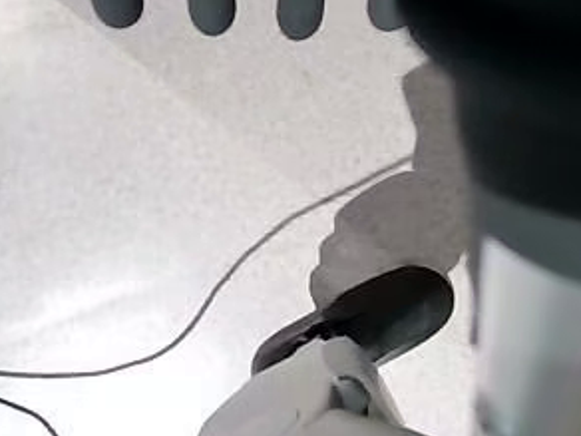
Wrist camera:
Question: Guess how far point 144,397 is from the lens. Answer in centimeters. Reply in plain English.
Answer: Its depth is about 56.1 cm.

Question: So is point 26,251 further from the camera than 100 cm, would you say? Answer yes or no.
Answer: No

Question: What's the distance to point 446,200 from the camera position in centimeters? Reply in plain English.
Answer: Looks like 58.0 cm.

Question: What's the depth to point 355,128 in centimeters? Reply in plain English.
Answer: The camera is 60.2 cm from point 355,128.

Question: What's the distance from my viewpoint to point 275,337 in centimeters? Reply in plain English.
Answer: About 56.0 cm from the camera.

